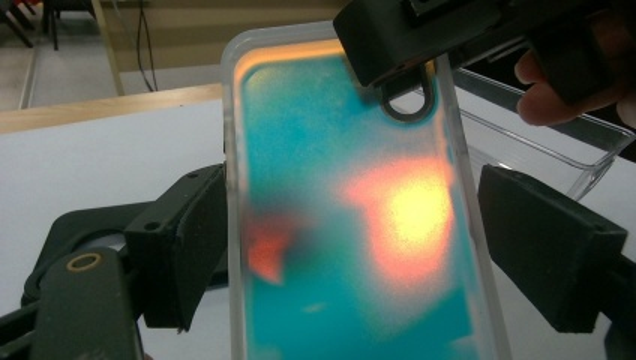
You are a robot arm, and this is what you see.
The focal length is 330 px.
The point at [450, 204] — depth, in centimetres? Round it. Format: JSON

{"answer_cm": 8}

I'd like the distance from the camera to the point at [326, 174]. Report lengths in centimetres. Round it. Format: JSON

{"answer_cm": 9}

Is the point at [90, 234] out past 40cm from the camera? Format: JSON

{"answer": false}

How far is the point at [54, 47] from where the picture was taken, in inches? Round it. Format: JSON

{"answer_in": 69}

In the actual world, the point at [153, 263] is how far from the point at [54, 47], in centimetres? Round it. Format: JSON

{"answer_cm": 230}

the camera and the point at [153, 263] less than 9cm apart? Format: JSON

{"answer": true}

